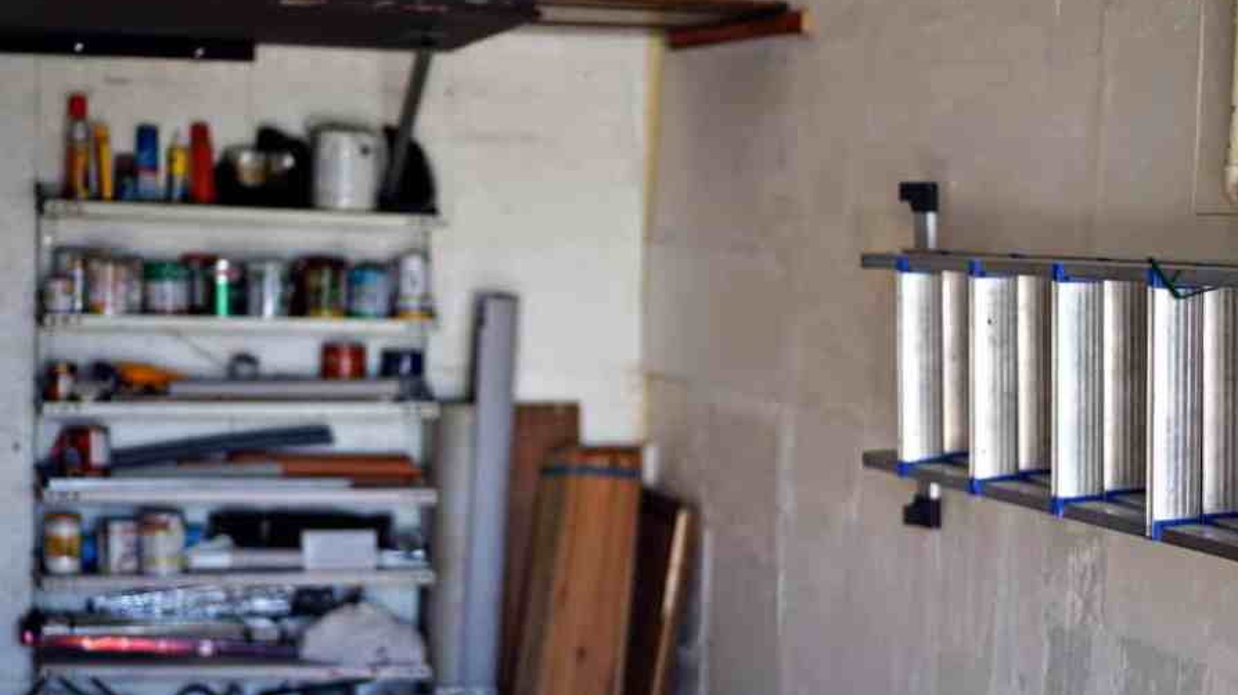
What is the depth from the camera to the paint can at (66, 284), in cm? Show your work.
Edges: (66, 247), (65, 314)
True span across the view ≈ 18.3 cm
Span in the image = sqrt((66 - 65)^2 + (314 - 247)^2) = 67 px
Focal length ≈ 1900 px
Distance from the camera = focal length * true span / span in the image = 1900 * 18.3 / 67 = 519.0 cm
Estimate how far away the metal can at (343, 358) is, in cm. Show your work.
Edges: (319, 360), (366, 360)
True span across the view ≈ 13.7 cm
Span in the image = 366 - 319 = 47 px
Distance from the camera = focal length * true span / span in the image = 1900 * 13.7 / 47 = 553.8 cm
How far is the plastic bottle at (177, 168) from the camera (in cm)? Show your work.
Edges: (177, 134), (177, 202)
True span across the view ≈ 18.9 cm
Span in the image = 202 - 134 = 68 px
Distance from the camera = focal length * true span / span in the image = 1900 * 18.9 / 68 = 528.1 cm
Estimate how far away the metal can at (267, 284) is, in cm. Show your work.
Edges: (267, 258), (267, 318)
True span across the view ≈ 16.8 cm
Span in the image = 318 - 258 = 60 px
Distance from the camera = focal length * true span / span in the image = 1900 * 16.8 / 60 = 532.0 cm
